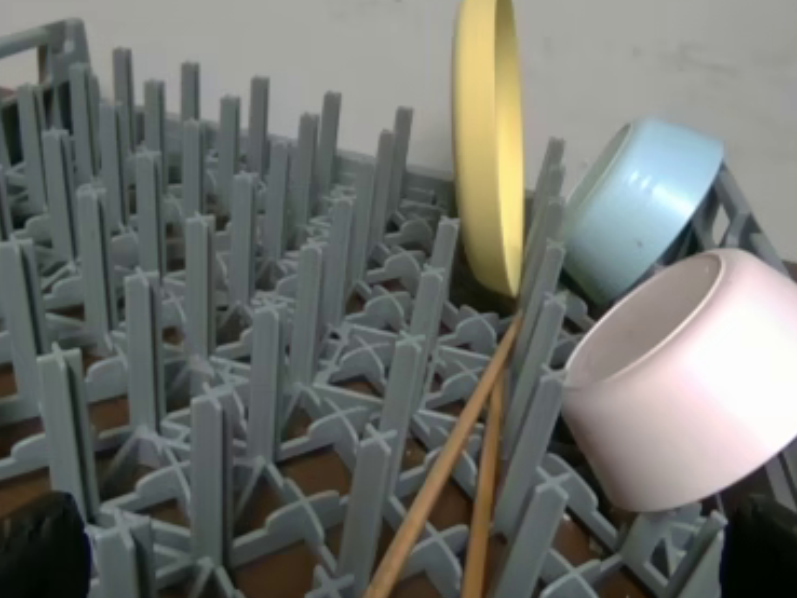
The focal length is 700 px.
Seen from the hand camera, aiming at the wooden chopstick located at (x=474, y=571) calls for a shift down.
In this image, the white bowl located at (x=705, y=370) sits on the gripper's right.
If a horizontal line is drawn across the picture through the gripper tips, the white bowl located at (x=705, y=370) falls above it.
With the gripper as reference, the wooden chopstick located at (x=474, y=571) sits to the right.
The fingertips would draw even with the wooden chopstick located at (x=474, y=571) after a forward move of 11 centimetres.
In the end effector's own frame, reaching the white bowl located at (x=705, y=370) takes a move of 11 centimetres to the right, 6 centimetres down and 13 centimetres forward.
